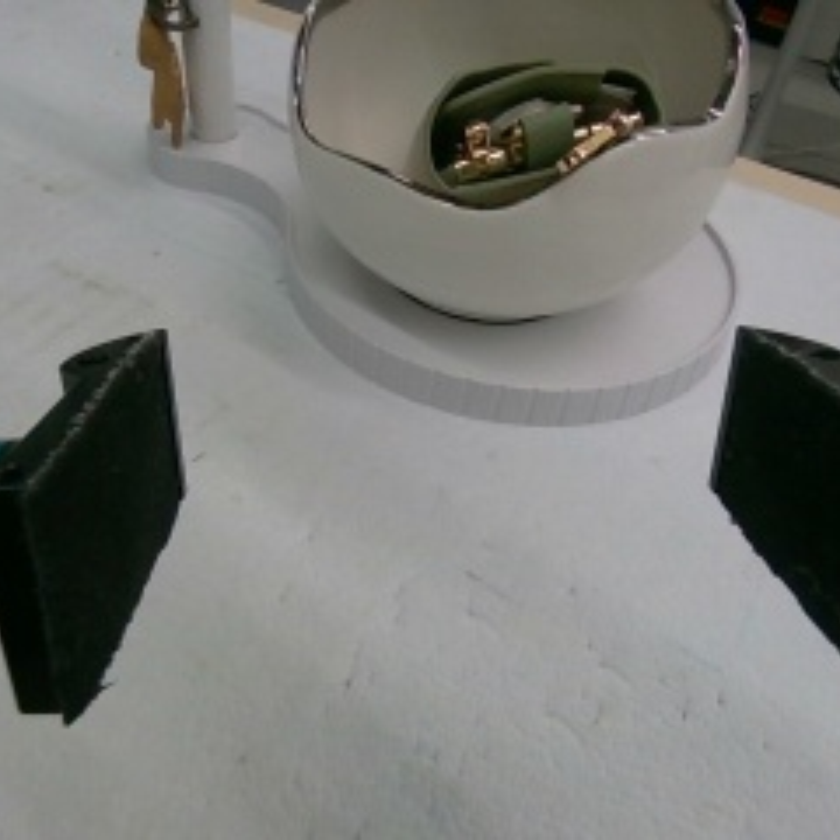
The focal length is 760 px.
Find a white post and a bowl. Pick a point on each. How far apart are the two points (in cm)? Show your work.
White post: pixel (211, 40), depth ≈ 29.9 cm
Bowl: pixel (530, 257), depth ≈ 19.9 cm
Offset across the image ≈ 15.1 cm
Depth offset = 29.9 − 19.9 = 10.0 cm
Straight-line distance = √(offset across the image² + depth offset²) = √(15.1² + 10.0²) = 18.1 cm
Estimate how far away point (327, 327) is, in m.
0.247
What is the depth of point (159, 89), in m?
0.293
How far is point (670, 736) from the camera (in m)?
0.167
